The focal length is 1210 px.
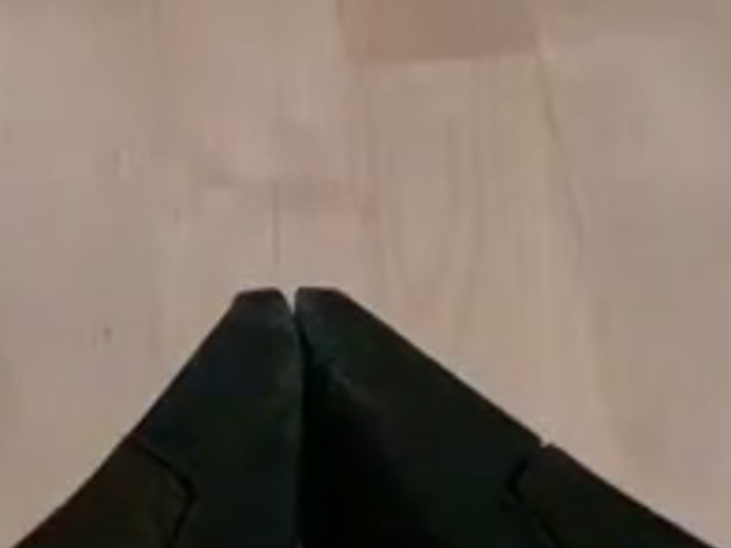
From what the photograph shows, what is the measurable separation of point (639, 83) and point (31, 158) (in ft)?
0.491

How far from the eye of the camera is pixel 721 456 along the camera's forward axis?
261 mm

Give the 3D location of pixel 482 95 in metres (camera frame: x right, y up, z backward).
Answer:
(0.028, 0.044, -0.303)

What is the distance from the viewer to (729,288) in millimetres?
280

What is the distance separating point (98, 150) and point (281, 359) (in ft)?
0.697

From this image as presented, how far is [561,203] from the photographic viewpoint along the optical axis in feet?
0.947

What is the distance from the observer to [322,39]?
310mm

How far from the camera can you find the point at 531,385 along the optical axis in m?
0.267

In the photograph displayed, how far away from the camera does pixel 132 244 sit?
27.9cm

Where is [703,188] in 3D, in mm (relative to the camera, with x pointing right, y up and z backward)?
(75, 20, -292)

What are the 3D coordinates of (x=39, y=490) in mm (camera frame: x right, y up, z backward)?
(-68, -45, -250)

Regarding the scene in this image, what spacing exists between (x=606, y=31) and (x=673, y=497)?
0.391 ft

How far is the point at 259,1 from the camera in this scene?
0.316 meters

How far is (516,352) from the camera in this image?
270 millimetres

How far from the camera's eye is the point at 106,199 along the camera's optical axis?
0.933 ft

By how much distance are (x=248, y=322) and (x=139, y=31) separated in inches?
8.91
